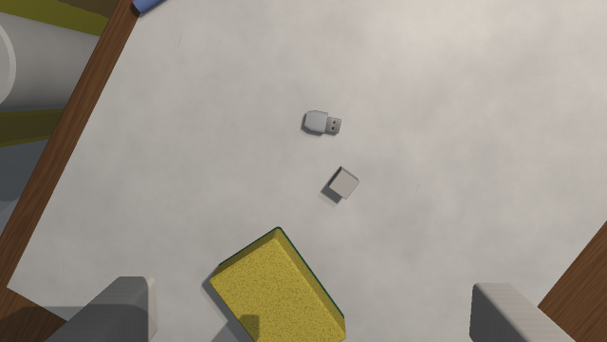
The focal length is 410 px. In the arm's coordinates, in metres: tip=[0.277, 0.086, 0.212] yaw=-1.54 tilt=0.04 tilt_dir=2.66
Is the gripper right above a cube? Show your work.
Cube: at (343, 182)
Going straight down, the gripper lands at: (319, 158)
Offset right in the picture: about 0.021 m
Offset up in the picture: about -0.018 m
Picture right, in the arm's axes = (cos(yaw), sin(yaw)) = (cos(-1.54), sin(-1.54)) = (0.031, -1.000)
Picture up, in the arm's axes = (-sin(yaw), cos(yaw)) = (1.000, 0.031)
Move = offset right * picture right + offset up * picture up = 0.021 * (0.031, -1.000) + (-0.018) * (1.000, 0.031) = (-0.017, -0.022) m
Target = tip + move = (0.277, 0.086) + (-0.017, -0.022) = (0.260, 0.064) m
Length of the move = sqrt((-0.017)^2 + (-0.022)^2) = 0.028 m
Lined up (within 0.02 m)? 0.028 >= 0.02, so no
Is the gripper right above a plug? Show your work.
Plug: at (321, 123)
Going straight down, the gripper lands at: (319, 158)
Offset right in the picture: about 0.002 m
Offset up in the picture: about 0.031 m
Picture right, in the arm's axes = (cos(yaw), sin(yaw)) = (cos(-1.54), sin(-1.54)) = (0.031, -1.000)
Picture up, in the arm's axes = (-sin(yaw), cos(yaw)) = (1.000, 0.031)
Move = offset right * picture right + offset up * picture up = 0.002 * (0.031, -1.000) + 0.031 * (1.000, 0.031) = (0.031, -0.001) m
Target = tip + move = (0.277, 0.086) + (0.031, -0.001) = (0.308, 0.085) m
Length of the move = sqrt(0.031^2 + (-0.001)^2) = 0.031 m
Lined up (within 0.02 m)? 0.031 >= 0.02, so no
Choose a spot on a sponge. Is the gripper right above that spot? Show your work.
Sponge: at (277, 294)
Going straight down, the gripper lands at: (319, 158)
Offset right in the picture: about -0.033 m
Offset up in the picture: about -0.112 m
Picture right, in the arm's axes = (cos(yaw), sin(yaw)) = (cos(-1.54), sin(-1.54)) = (0.031, -1.000)
Picture up, in the arm's axes = (-sin(yaw), cos(yaw)) = (1.000, 0.031)
Move = offset right * picture right + offset up * picture up = -0.033 * (0.031, -1.000) + (-0.112) * (1.000, 0.031) = (-0.113, 0.030) m
Target = tip + move = (0.277, 0.086) + (-0.113, 0.030) = (0.164, 0.116) m
Length of the move = sqrt((-0.113)^2 + 0.030^2) = 0.117 m
Lined up (within 0.02 m)? 0.117 >= 0.02, so no
